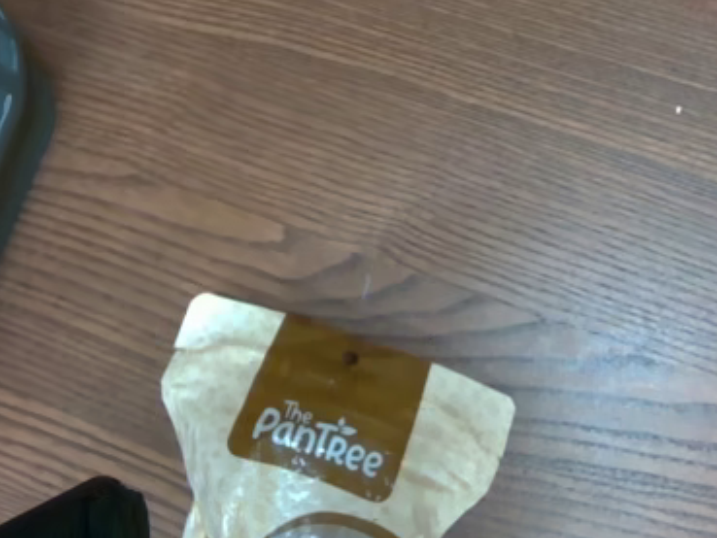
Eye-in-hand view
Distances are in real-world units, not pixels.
<question>Between pixel (682, 181) and pixel (346, 18), how far is it?</question>
<answer>About 18.7 cm.</answer>
<question>How far is pixel (228, 241) away from pixel (443, 432)?</question>
<answer>About 14.2 cm.</answer>
<question>In three-dimensional space, how far apart are pixel (335, 500) and pixel (550, 249)?</question>
<answer>About 14.9 cm.</answer>
<question>What distance separates pixel (443, 432) from the camera?</question>
<answer>About 26.3 cm.</answer>
<question>Pixel (682, 181) is how far from the camera?</question>
<answer>About 28.8 cm.</answer>
<question>How much farther away does pixel (175, 76) sit than pixel (335, 500)?</question>
<answer>About 9.5 cm.</answer>
<question>distance from camera to pixel (228, 241)?</question>
<answer>About 32.2 cm.</answer>
